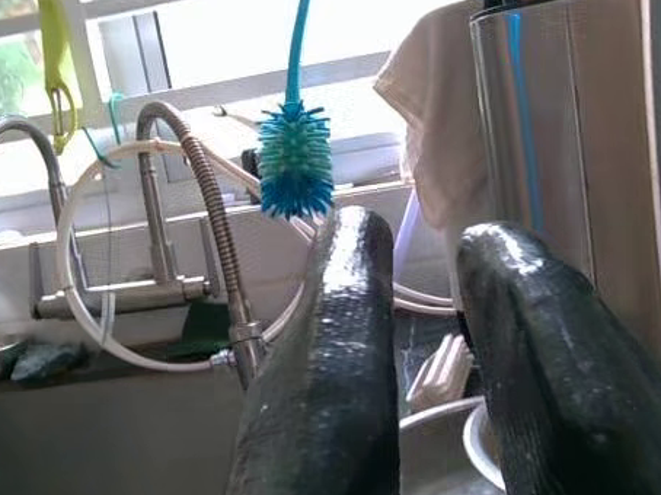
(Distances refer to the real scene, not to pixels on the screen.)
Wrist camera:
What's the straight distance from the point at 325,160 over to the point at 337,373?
38.3 cm.

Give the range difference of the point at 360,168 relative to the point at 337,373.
58.0 cm.

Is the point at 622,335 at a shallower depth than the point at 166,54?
Yes.

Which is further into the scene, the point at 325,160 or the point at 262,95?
The point at 262,95.

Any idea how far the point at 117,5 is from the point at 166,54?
8.4 cm.

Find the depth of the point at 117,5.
57.8 cm.

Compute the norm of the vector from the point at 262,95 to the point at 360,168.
13.0 cm.

